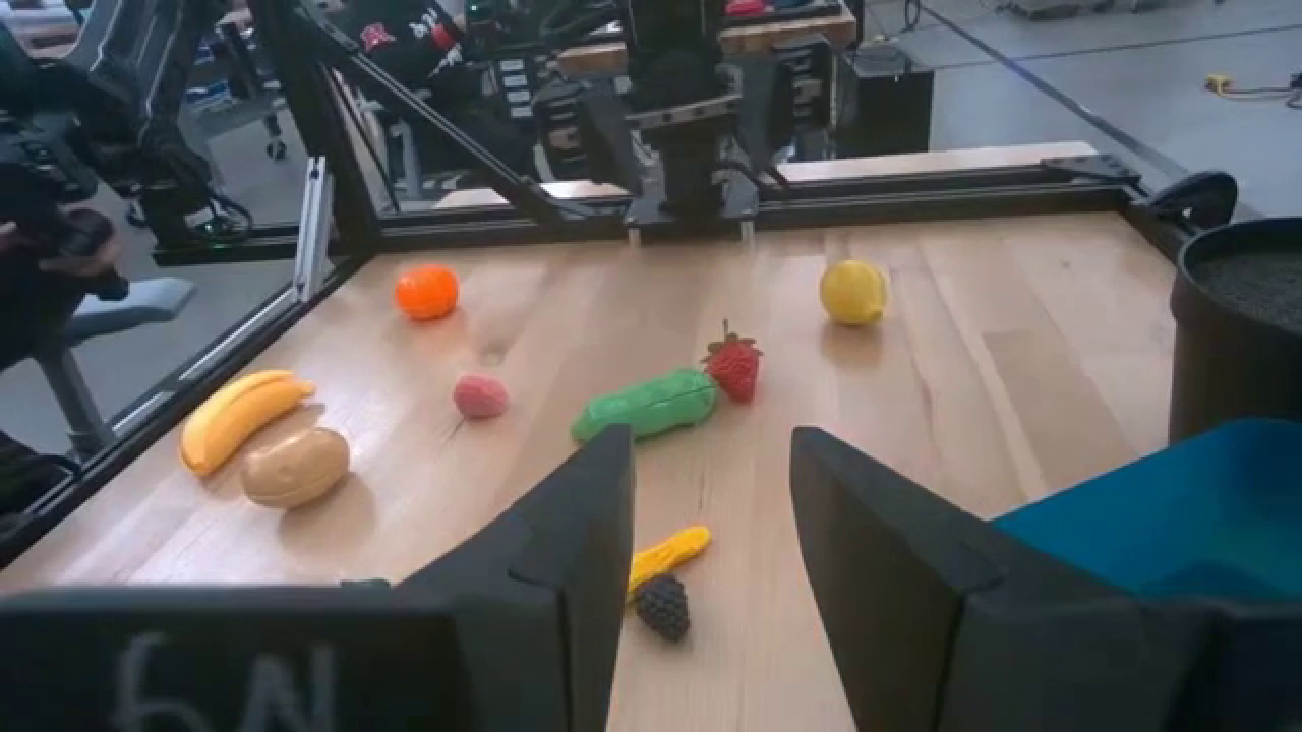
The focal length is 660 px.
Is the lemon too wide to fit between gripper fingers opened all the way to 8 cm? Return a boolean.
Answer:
False
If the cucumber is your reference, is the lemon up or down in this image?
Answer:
up
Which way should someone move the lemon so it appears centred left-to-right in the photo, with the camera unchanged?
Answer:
left
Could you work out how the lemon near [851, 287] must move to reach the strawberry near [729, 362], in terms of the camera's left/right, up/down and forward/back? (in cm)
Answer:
8.9 to the left, 5.2 down, 4.2 back
